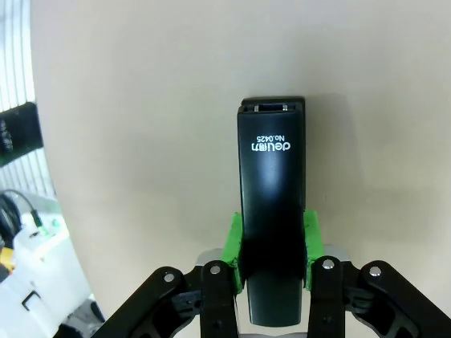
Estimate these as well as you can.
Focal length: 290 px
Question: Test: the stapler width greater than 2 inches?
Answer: No.

